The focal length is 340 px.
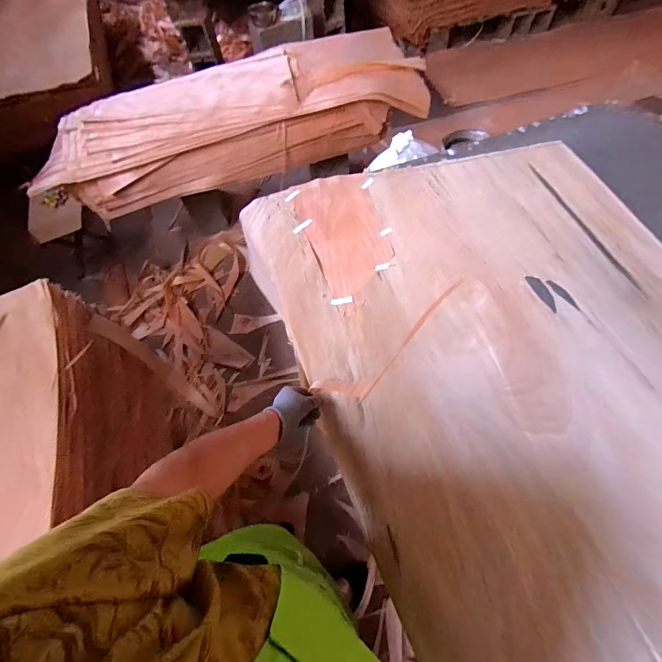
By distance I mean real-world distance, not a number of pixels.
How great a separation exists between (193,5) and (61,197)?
4.676 ft

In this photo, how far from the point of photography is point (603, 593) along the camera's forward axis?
1.551 ft

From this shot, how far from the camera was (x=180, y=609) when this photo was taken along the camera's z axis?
0.657 ft

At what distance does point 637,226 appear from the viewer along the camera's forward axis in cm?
81.6

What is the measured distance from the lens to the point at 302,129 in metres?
1.50

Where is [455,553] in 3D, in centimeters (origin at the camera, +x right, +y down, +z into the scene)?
(19.4, 34.5, 52.3)

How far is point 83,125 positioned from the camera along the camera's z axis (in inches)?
53.49

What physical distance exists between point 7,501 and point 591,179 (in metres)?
1.52

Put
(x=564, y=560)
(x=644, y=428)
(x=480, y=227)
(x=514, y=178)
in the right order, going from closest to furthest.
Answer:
(x=564, y=560), (x=644, y=428), (x=480, y=227), (x=514, y=178)

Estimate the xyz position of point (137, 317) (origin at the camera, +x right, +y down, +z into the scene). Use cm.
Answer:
(-98.2, -6.8, 171.2)

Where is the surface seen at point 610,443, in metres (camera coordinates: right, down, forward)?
(0.470, 0.189, 0.567)

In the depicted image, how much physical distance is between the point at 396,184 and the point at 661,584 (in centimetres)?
93.5

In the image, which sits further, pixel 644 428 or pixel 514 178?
pixel 514 178

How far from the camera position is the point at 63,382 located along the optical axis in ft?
2.56

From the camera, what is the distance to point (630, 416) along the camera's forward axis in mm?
579

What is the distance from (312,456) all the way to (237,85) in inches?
61.69

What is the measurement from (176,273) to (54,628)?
5.984 feet

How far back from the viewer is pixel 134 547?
0.687 feet

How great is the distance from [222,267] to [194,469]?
1.59 metres

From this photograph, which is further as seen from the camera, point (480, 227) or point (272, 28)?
point (272, 28)

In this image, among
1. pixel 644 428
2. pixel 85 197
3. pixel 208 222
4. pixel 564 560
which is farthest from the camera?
pixel 208 222

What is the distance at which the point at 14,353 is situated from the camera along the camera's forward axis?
0.81 meters

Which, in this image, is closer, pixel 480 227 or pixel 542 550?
pixel 542 550
